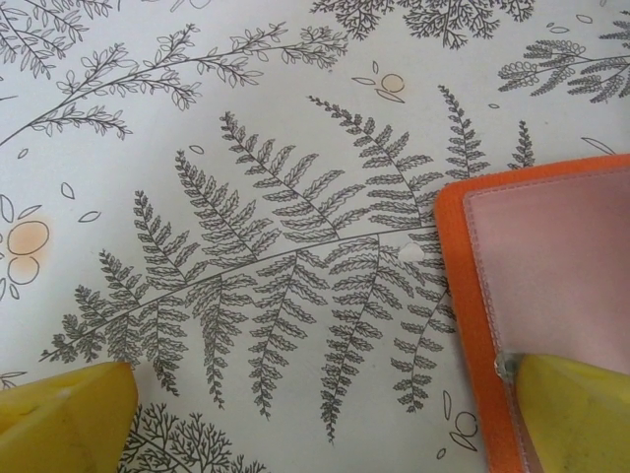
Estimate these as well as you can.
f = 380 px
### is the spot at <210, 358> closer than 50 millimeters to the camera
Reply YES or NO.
NO.

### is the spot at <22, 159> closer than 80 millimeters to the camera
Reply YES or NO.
NO.

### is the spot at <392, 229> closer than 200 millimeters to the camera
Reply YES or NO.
YES.

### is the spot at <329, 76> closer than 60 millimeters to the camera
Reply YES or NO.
NO.

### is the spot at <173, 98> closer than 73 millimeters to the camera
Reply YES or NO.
NO.

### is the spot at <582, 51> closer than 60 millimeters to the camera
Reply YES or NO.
NO.

